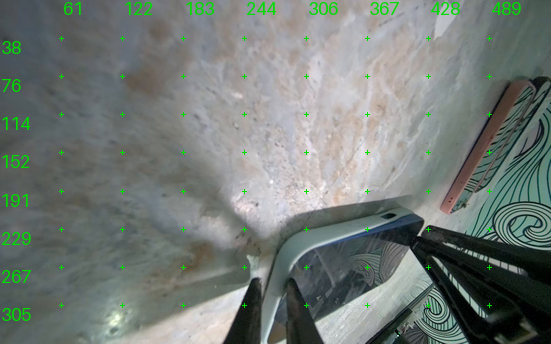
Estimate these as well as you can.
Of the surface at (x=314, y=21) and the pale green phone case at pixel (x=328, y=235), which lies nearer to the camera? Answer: the surface at (x=314, y=21)
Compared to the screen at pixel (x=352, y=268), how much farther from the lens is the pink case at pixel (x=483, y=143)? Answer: 8.4 cm
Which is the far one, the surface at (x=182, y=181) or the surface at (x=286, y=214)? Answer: the surface at (x=286, y=214)
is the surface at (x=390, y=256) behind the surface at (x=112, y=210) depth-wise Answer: yes
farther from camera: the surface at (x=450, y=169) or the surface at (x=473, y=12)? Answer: the surface at (x=450, y=169)
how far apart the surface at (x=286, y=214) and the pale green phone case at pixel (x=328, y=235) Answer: 2.9 cm
